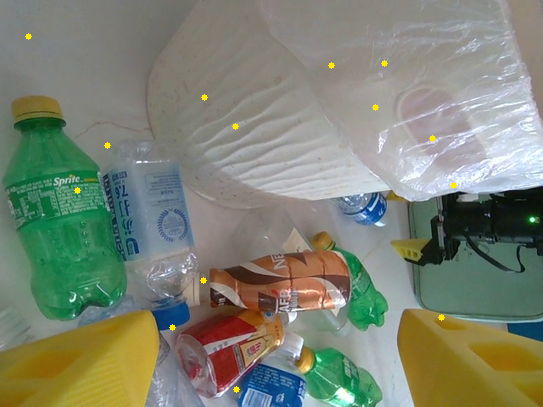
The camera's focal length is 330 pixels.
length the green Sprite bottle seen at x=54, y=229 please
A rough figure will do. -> Around 16 cm.
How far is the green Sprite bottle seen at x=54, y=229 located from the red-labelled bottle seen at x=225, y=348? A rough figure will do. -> Around 17 cm.
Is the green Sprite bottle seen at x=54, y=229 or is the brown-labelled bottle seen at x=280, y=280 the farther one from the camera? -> The brown-labelled bottle.
